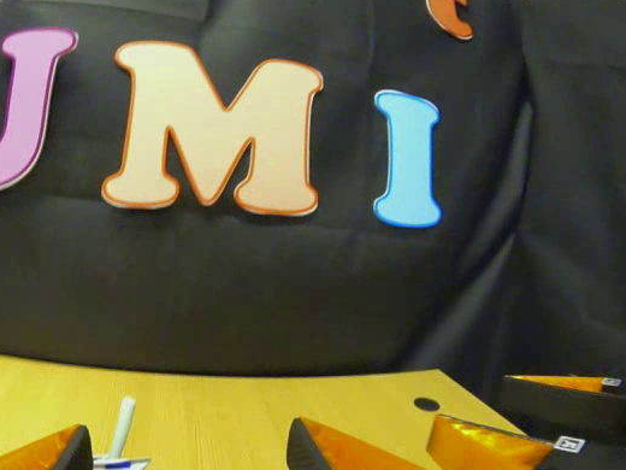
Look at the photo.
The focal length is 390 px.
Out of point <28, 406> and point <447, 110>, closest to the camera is point <28, 406>.
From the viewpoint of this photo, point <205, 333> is 632 mm away.
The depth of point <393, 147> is 730 mm.
